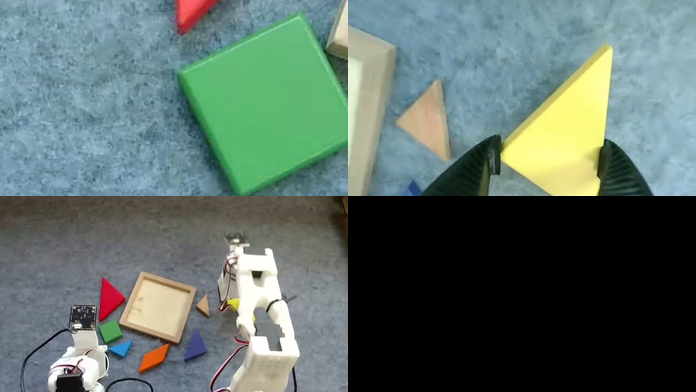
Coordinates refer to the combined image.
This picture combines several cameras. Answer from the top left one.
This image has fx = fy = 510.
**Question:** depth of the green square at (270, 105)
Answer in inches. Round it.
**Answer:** 5

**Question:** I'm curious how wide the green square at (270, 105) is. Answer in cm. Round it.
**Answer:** 3

